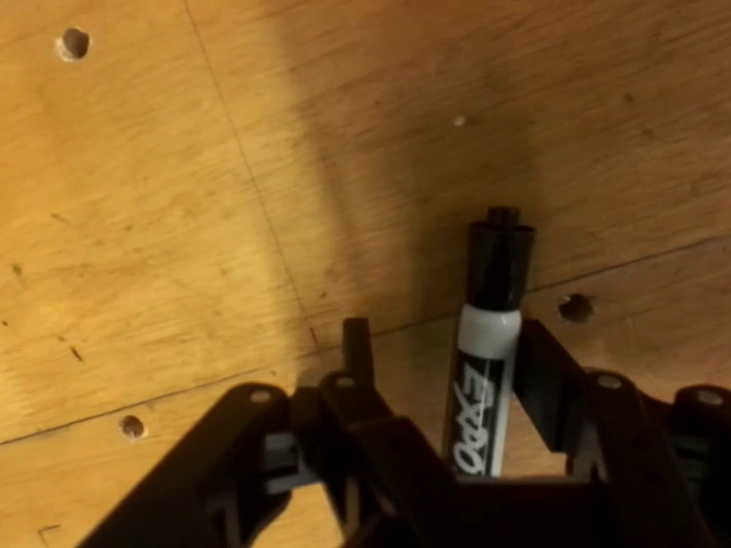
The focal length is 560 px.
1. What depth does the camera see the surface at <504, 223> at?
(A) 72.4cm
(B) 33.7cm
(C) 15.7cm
C
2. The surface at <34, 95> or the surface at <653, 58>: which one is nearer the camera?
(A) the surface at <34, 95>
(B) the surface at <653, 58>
B
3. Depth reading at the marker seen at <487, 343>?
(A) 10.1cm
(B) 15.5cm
B
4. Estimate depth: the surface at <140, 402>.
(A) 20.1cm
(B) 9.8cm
A
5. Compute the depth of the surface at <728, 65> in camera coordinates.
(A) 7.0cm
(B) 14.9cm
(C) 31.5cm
B
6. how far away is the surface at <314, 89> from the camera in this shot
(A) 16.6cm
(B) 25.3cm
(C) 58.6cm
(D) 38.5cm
A
